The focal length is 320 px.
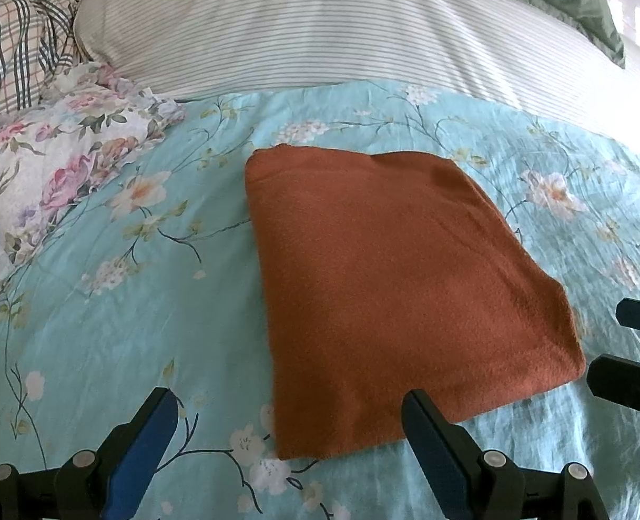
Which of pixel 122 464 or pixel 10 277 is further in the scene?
pixel 10 277

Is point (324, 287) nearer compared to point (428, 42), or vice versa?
point (324, 287)

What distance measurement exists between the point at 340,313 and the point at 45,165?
467 mm

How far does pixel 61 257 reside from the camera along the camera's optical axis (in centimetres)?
31.2

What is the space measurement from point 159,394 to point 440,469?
9.7cm

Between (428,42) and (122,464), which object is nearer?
(122,464)

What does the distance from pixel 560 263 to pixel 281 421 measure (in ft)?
1.058

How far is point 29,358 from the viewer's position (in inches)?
8.42

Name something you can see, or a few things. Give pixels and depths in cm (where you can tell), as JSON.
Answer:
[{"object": "floral pillow", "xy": [49, 182], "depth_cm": 34.4}, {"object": "turquoise floral bedsheet", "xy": [127, 318], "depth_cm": 24.9}, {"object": "striped duvet", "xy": [348, 23]}, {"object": "rust-orange cloth", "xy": [395, 287], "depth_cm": 22.1}]

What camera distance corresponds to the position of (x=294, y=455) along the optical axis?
0.530 feet

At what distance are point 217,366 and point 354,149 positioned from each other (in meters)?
0.325

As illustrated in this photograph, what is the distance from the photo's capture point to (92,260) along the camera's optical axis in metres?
0.306

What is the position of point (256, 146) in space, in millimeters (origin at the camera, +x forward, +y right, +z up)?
(427, -83, 159)

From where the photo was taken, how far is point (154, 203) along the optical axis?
37.1cm

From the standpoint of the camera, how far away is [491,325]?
20.4 centimetres

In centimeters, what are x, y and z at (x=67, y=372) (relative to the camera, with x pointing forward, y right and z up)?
(20.7, -21.9, -9.1)

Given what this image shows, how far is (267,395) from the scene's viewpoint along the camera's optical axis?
199 millimetres

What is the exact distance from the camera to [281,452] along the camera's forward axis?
164mm
